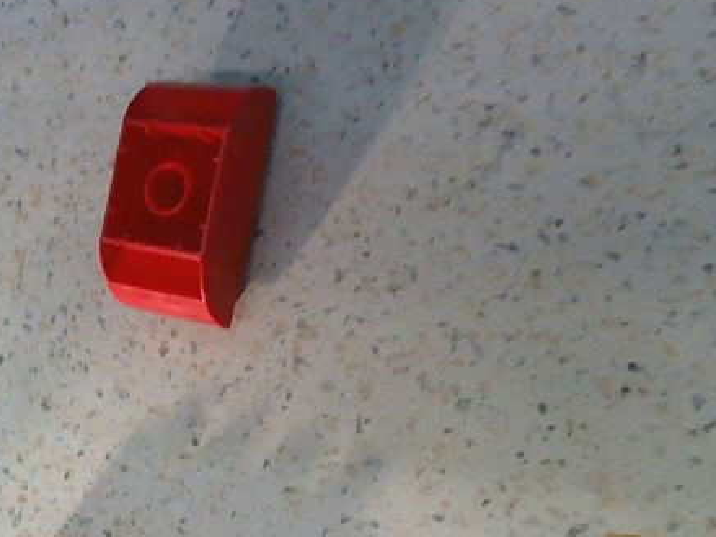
Query: If you measured the rounded red brick with a tape, what would you get along its longest side, in inches?
Result: 2.3 inches
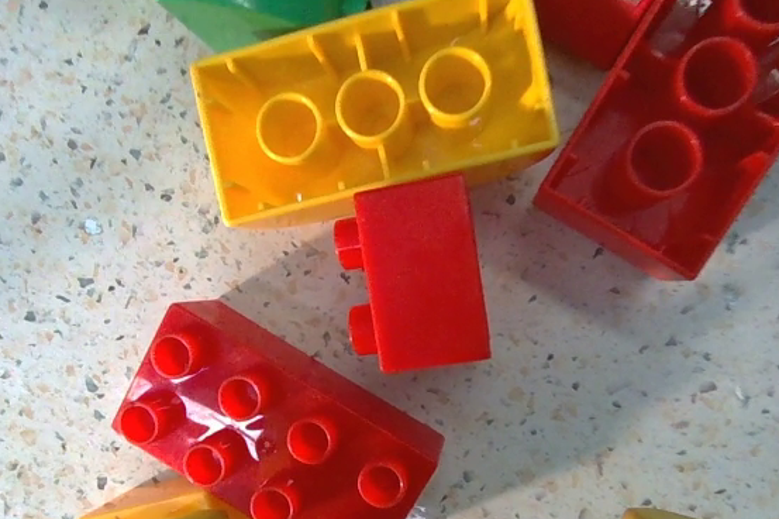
Query: If you measured the red eight-stud brick at (279, 433) with a tape, what would you get along its longest side, in inches?
Result: 2.4 inches
